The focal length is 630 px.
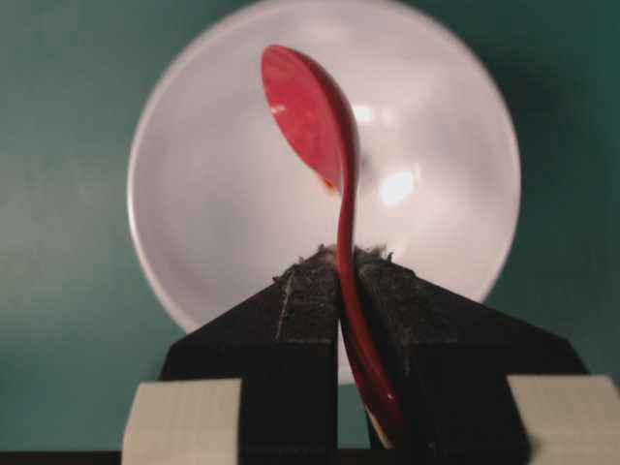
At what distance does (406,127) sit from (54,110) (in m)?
0.20

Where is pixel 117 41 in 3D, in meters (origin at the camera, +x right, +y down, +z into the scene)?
(-0.102, -0.108, 0.340)

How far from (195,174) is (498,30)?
0.516 feet

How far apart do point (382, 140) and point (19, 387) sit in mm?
235

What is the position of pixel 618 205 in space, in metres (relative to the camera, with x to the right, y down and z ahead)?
(0.140, -0.016, 0.282)

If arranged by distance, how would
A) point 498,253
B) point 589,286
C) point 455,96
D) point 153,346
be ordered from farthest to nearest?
point 153,346, point 589,286, point 455,96, point 498,253

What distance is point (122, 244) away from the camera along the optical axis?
0.33 metres

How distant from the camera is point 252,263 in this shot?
29.3cm

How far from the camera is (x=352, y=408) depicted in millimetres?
304

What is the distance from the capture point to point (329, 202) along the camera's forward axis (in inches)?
11.71

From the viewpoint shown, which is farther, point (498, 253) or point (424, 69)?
point (424, 69)

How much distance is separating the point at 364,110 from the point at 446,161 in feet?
0.15

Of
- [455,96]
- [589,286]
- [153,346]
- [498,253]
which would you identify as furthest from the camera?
[153,346]

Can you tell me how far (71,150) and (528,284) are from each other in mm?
246

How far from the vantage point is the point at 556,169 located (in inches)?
11.34

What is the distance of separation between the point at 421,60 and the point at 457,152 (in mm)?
41

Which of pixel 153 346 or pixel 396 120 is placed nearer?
pixel 396 120

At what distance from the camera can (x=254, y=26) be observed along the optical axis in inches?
10.18

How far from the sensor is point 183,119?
275 mm

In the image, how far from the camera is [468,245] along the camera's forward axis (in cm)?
25.0

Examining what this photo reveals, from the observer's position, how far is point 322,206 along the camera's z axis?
0.30 meters

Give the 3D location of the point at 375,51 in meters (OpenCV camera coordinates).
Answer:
(0.029, -0.080, 0.266)
